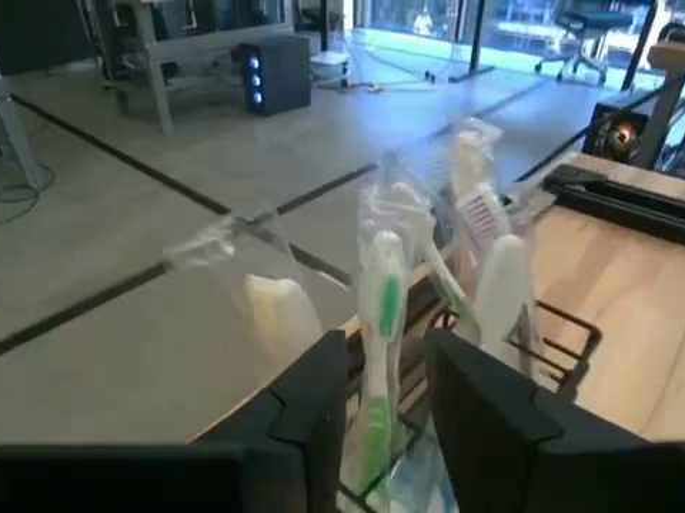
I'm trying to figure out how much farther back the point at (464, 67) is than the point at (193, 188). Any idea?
1.74 m
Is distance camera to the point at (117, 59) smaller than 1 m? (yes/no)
No
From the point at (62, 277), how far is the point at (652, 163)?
2.21 m
